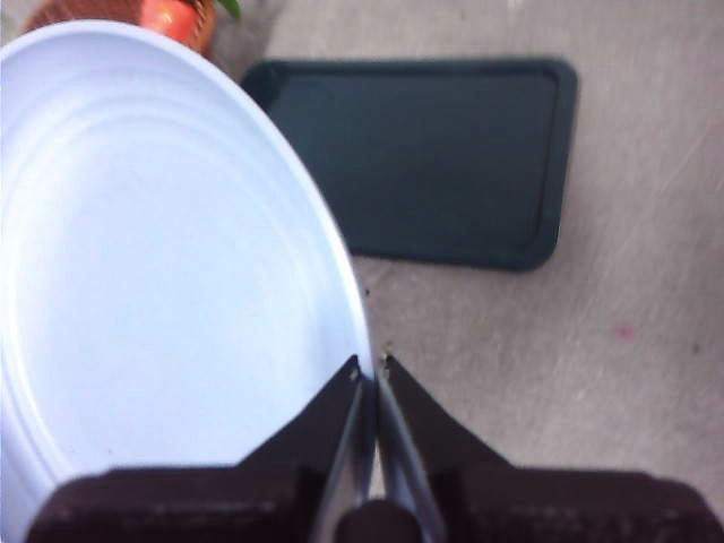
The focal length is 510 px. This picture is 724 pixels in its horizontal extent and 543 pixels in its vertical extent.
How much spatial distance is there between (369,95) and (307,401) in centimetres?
30.6

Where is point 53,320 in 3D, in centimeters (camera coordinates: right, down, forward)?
(-11.5, 1.8, 18.6)

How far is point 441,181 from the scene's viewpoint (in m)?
0.361

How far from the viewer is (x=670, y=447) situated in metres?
0.276

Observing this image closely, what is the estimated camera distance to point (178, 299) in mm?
169

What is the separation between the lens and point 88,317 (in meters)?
0.182

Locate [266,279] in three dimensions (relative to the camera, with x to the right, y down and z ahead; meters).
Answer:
(-0.032, 0.003, 0.156)

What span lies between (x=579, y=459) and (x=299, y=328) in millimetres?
210

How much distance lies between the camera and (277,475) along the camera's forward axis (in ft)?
0.188

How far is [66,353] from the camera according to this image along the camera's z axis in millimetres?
187

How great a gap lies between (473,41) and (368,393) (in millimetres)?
359

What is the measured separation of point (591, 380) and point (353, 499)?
9.07 inches

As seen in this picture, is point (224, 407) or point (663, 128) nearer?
point (224, 407)

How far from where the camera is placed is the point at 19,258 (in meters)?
0.184

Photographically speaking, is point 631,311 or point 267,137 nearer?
point 267,137

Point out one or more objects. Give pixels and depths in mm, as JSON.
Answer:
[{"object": "blue plate", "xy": [158, 260], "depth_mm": 168}, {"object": "black tray", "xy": [437, 158], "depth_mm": 368}]

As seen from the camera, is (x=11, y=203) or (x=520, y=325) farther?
(x=520, y=325)

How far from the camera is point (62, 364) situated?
18.9cm
